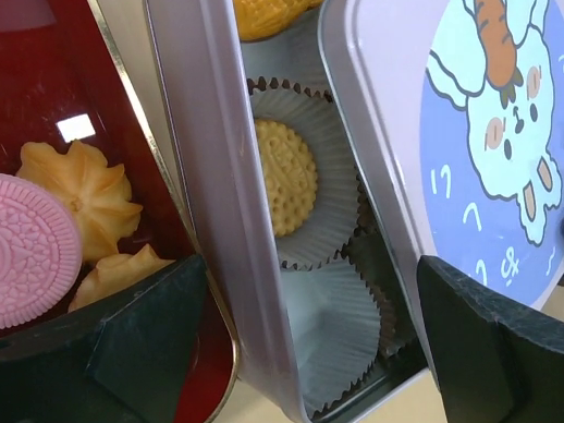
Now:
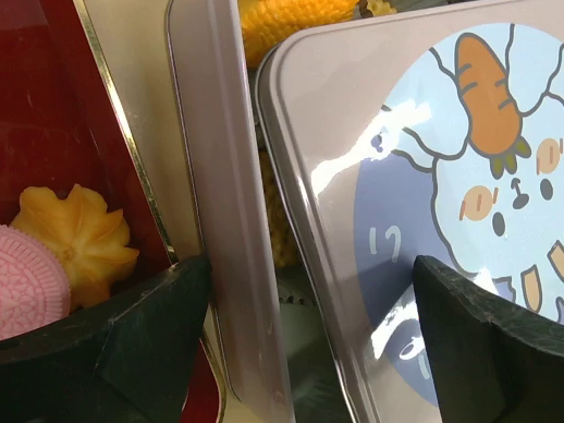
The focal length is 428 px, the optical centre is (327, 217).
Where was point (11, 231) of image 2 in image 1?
[18, 180]
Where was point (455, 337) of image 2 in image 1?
on the gripper
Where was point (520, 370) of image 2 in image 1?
on the gripper
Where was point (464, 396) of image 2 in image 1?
on the gripper
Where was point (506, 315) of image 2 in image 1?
on the gripper
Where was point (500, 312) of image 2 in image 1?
on the gripper
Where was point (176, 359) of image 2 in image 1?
on the gripper
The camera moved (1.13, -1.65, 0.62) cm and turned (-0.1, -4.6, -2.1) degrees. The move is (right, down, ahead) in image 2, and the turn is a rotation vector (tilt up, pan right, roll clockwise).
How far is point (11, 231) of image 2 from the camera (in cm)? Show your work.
In image 1: (18, 180)
Lens distortion: small
Corrected for the turn = (18, 180) rotated by (0.1, 4.6, 2.1) degrees = (69, 171)
Disparity in y = 171 - 231 = -60 px
Pixels from centre = 171 - 217 = -46 px
Depth = (focal length * move down - pixels from centre * move ahead) / disparity = (428 * (-1.65) - (-46) * 0.62) / (-60) = (-706.2 - (-28.52)) / (-60) = -677.68 / (-60) = 11.3 cm
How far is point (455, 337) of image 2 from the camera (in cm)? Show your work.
In image 1: it moves with the camera, so can't triangulate
Estimated depth: about 10.2 cm
